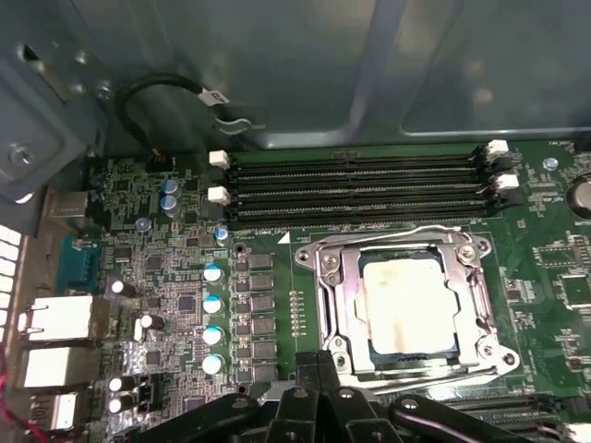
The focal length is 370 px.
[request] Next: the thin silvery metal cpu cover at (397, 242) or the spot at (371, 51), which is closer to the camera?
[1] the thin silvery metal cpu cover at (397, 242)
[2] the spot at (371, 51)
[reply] [2]
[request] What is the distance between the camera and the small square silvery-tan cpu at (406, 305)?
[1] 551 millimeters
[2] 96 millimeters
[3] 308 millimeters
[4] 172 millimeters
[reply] [4]
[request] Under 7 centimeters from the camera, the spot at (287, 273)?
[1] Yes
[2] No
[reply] [2]
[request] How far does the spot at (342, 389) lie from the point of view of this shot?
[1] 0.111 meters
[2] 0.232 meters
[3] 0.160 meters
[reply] [1]
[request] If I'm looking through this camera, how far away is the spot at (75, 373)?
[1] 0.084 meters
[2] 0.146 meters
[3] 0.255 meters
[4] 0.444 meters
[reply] [2]
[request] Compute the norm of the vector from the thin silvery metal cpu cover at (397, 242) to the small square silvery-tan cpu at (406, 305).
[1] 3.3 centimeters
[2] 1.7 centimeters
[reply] [1]
